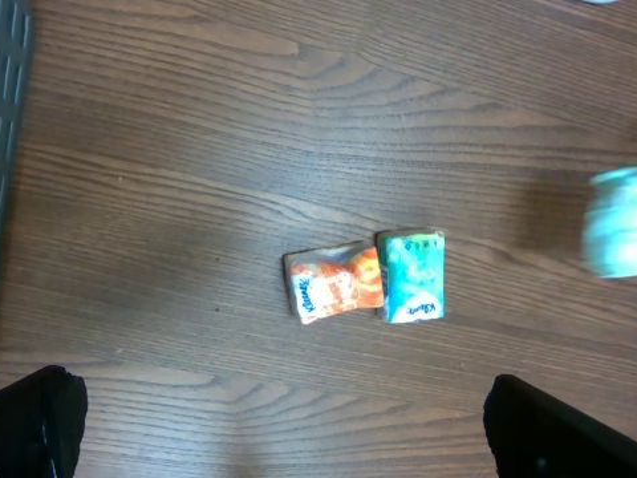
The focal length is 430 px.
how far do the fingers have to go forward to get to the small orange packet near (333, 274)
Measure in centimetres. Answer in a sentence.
The forward offset of the small orange packet near (333, 274) from the gripper's fingertips along the gripper's pointing direction is 22.4 cm.

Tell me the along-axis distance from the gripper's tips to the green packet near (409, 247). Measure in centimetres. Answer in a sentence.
Along where the gripper points, the separation between its tips and the green packet near (409, 247) is 24.1 cm.

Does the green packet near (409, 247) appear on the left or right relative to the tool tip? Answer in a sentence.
Relative to the end effector, the green packet near (409, 247) falls on the right.

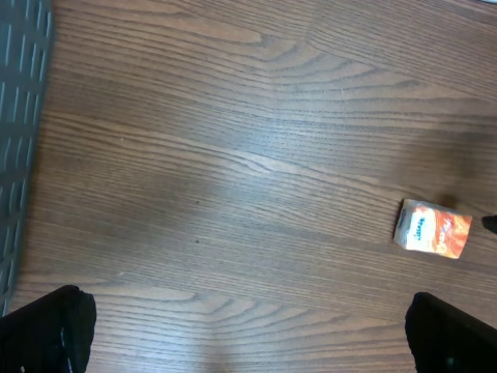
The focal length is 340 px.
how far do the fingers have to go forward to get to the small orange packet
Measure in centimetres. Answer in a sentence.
The forward offset of the small orange packet from the gripper's fingertips along the gripper's pointing direction is 24.3 cm.

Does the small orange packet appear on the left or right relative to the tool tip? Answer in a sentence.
Relative to the end effector, the small orange packet falls on the right.

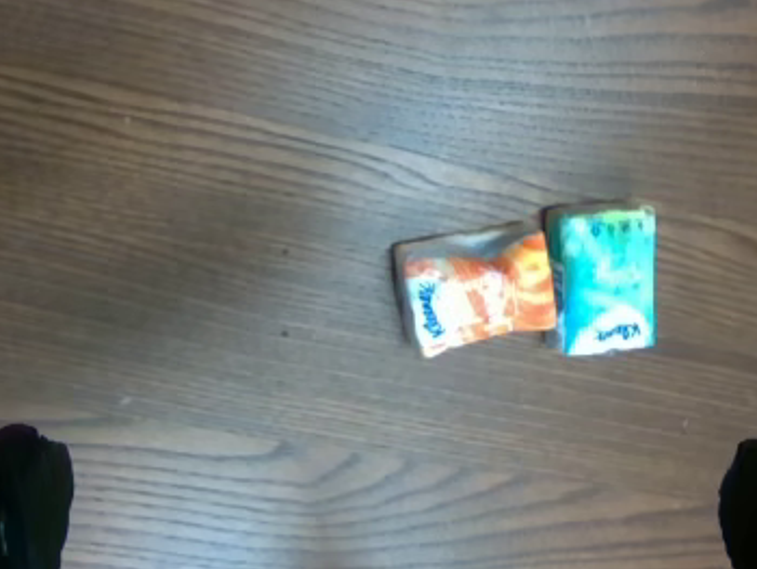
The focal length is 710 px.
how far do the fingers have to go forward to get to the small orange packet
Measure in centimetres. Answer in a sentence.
The forward offset of the small orange packet from the gripper's fingertips along the gripper's pointing direction is 22.4 cm.

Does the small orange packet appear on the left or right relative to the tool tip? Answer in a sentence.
Relative to the end effector, the small orange packet falls on the right.

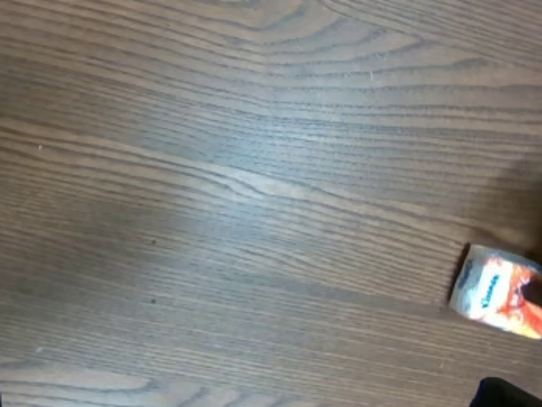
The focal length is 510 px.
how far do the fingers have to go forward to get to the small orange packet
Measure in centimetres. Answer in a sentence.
The forward offset of the small orange packet from the gripper's fingertips along the gripper's pointing direction is 24.3 cm.

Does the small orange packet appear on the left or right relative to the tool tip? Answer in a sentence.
Relative to the end effector, the small orange packet falls on the right.

